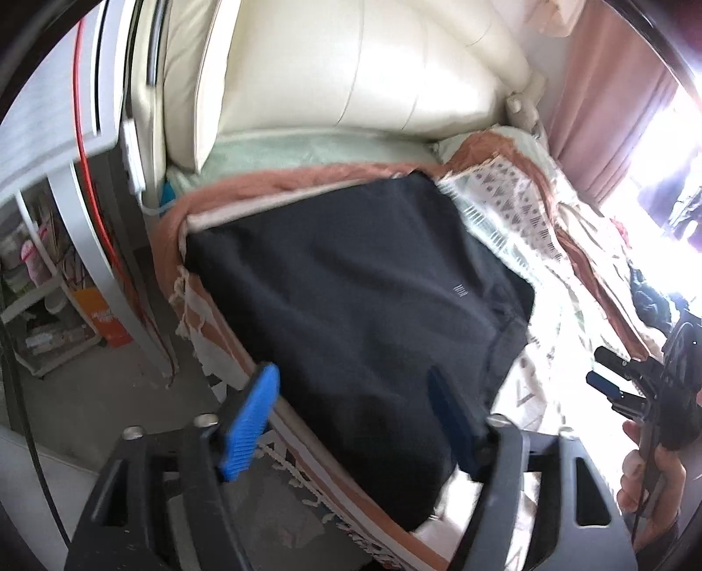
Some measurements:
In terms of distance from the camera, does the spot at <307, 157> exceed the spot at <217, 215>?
Yes.
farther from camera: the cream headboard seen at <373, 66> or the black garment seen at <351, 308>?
cream headboard
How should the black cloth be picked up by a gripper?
Pinch an edge or corner gently.
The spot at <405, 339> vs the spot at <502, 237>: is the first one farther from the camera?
No.
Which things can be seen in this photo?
In view are a bed with a cream padded headboard, a black cloth item, patterned bedding, a pink curtain, a shelf unit, a red cable, gripper jaws and a hand holding a black device.
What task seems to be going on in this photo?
Someone seems to be using hand-held grippers to fold or spread out a dark piece of clothing on a bed.
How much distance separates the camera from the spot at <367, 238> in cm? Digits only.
21.9
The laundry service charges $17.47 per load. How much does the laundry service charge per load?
The laundry service charges $17.47 per load.
